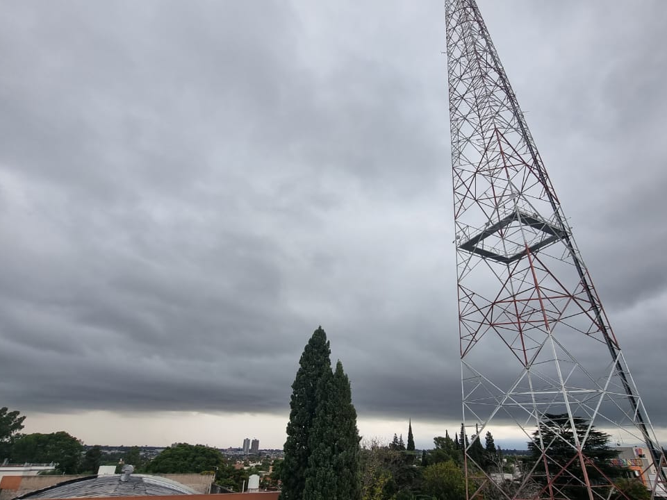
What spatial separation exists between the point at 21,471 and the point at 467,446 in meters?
54.5

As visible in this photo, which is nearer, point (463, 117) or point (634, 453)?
point (463, 117)

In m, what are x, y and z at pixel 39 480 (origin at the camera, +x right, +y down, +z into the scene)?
(-21.33, 16.85, 30.47)

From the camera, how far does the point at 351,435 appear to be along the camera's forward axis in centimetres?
1782

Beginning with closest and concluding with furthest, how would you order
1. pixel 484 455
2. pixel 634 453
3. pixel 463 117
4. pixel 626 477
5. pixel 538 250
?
1. pixel 538 250
2. pixel 463 117
3. pixel 626 477
4. pixel 484 455
5. pixel 634 453

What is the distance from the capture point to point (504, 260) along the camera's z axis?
59.5ft

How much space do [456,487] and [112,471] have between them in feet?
74.4

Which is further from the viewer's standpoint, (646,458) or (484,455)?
(646,458)

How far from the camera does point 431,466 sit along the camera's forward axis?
30.4 meters

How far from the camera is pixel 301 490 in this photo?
1728 centimetres

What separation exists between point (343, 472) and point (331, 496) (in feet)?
3.17

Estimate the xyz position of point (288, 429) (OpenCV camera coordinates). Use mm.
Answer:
(-2028, 8479, 18804)

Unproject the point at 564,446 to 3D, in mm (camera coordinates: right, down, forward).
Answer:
(13358, 11304, 21784)

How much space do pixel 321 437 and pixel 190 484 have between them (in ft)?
71.6

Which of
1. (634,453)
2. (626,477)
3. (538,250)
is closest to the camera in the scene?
(538,250)

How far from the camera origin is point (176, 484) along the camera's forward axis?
2359 centimetres

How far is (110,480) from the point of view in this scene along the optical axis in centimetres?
2184

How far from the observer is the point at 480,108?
19.6 m

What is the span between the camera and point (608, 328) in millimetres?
14398

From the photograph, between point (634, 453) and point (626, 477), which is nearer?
point (626, 477)

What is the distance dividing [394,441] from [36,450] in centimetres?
5586

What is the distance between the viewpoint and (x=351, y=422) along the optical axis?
18072 mm

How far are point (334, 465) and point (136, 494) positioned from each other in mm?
10386
